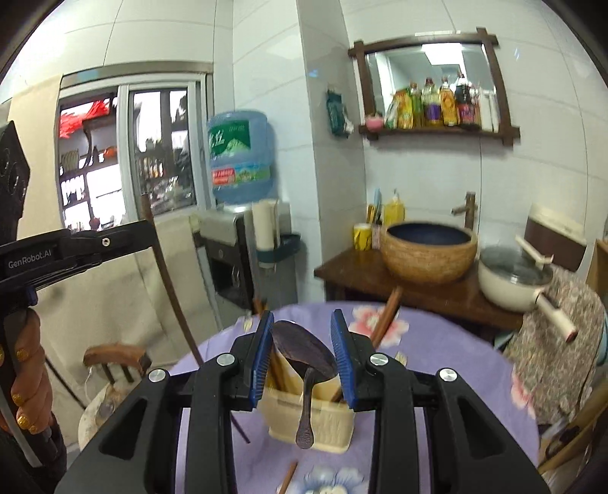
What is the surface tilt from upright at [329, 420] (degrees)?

4

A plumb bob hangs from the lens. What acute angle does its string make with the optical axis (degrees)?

72

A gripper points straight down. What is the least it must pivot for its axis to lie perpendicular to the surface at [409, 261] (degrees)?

80

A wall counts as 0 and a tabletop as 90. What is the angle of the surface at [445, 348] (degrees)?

90

